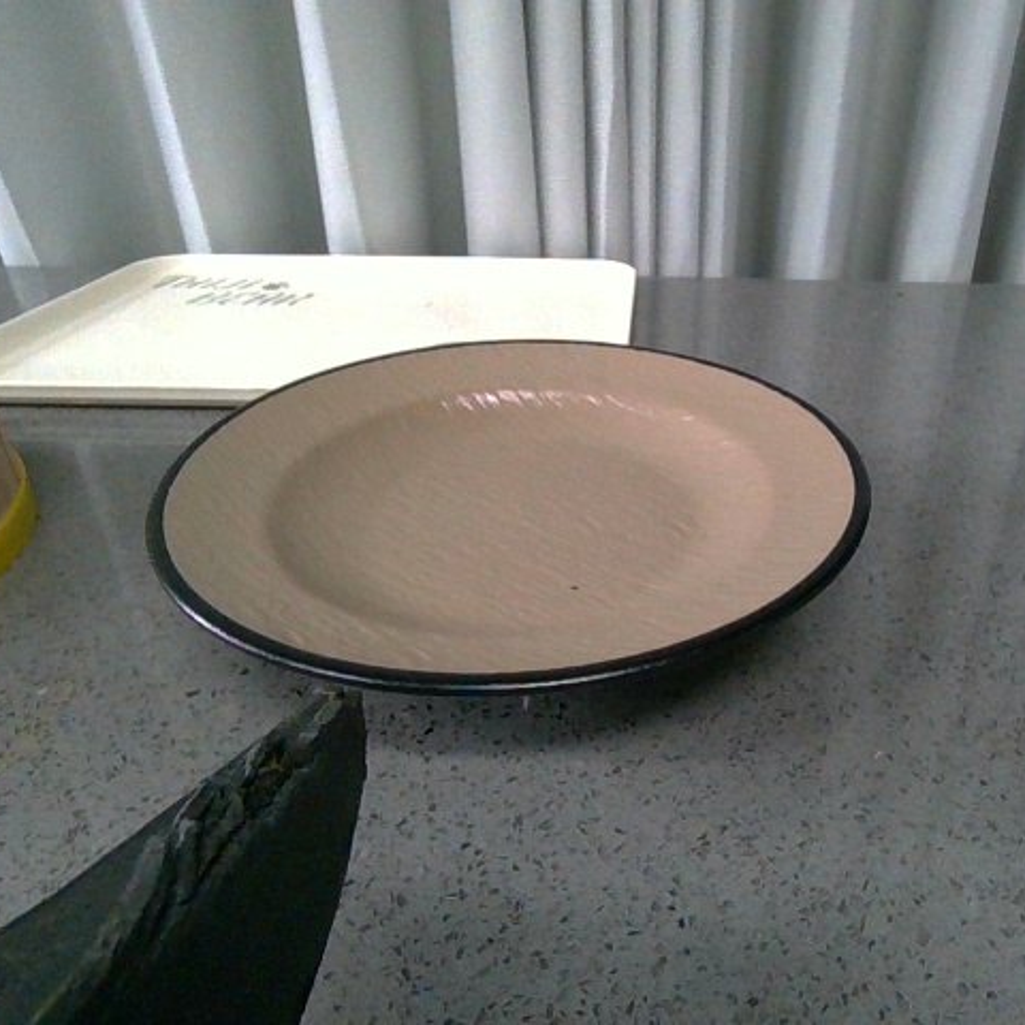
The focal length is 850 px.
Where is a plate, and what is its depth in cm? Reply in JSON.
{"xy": [490, 513], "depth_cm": 31.4}
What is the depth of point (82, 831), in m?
0.212
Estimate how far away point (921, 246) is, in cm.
68.0
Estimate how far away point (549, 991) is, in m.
0.176
